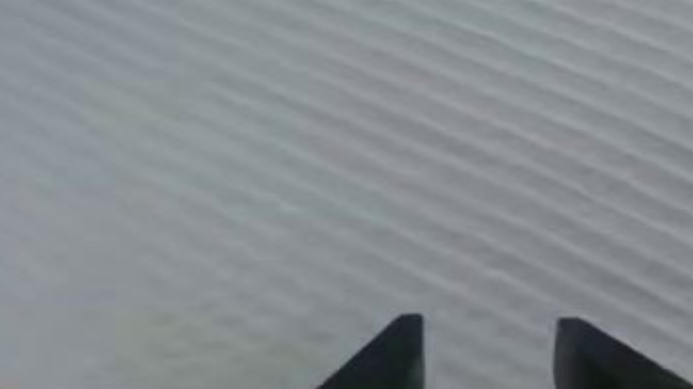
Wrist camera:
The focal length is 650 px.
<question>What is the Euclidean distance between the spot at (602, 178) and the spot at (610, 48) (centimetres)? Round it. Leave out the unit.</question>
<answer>3</answer>
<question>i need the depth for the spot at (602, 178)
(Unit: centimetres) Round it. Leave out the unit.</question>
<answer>15</answer>
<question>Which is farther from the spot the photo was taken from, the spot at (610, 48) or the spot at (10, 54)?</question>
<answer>spot at (10, 54)</answer>
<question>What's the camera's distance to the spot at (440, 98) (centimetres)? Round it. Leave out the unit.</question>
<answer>17</answer>
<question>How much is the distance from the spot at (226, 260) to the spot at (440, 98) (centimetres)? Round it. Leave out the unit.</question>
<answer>7</answer>
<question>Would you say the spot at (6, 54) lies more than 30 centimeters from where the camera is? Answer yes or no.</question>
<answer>no</answer>
